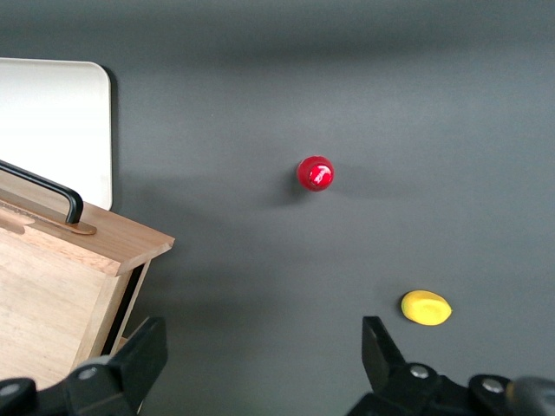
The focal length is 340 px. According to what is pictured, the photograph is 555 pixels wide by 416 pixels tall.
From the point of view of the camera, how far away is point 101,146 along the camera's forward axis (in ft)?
1.92

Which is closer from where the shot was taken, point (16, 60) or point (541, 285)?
point (16, 60)

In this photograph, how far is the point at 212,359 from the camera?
632 mm

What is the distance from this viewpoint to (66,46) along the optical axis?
568 millimetres

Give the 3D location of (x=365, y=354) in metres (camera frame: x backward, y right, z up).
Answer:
(-0.124, 0.031, -0.055)

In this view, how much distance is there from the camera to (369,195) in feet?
1.95

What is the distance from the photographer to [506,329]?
62.3 cm

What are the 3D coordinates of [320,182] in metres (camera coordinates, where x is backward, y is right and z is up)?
(-0.414, 0.048, 0.032)

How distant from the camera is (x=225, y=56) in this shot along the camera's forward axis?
22.39 inches

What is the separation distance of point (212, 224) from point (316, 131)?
24.8 centimetres

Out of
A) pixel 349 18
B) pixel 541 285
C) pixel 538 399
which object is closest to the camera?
pixel 538 399

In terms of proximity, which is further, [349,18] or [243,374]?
[243,374]

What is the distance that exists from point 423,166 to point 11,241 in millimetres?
612

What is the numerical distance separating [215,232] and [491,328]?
0.55m

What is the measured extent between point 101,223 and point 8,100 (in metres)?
0.39

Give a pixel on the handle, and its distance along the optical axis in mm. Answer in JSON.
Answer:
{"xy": [64, 191], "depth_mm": 324}

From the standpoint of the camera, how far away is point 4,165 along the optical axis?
0.32m

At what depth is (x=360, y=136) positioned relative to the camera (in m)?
0.58
